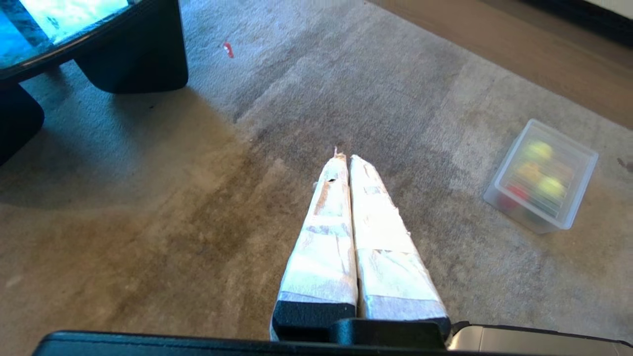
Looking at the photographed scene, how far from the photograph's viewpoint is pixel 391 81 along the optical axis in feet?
3.169

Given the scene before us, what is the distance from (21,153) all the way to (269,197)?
60.1 cm

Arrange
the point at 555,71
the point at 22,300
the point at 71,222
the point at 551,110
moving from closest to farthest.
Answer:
the point at 22,300, the point at 71,222, the point at 551,110, the point at 555,71

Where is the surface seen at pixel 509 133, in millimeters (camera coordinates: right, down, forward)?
(554, -141, 910)

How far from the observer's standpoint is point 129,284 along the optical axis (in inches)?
25.21

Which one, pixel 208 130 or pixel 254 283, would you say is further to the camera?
pixel 208 130

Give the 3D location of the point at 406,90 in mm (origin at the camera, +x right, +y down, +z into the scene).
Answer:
(268, -277, 954)

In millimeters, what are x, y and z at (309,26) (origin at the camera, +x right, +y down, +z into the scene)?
(-25, -517, 1055)

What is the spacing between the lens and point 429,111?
0.924 m

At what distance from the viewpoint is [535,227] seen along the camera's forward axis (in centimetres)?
75.4

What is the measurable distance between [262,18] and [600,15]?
1265 millimetres

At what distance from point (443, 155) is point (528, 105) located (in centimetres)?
36.7

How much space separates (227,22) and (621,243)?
4.142ft

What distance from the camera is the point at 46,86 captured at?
85.0 cm

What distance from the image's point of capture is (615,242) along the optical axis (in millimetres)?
778

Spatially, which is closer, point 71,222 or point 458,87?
point 71,222

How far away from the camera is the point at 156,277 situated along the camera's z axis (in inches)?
25.64

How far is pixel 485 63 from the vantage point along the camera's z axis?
1.045 m

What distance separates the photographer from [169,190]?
742mm

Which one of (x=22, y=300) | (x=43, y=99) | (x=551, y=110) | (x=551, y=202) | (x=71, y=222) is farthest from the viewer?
(x=551, y=110)

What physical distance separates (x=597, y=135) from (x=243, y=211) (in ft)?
3.420

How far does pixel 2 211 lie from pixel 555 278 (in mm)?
1236

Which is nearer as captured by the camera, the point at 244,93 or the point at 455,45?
the point at 244,93
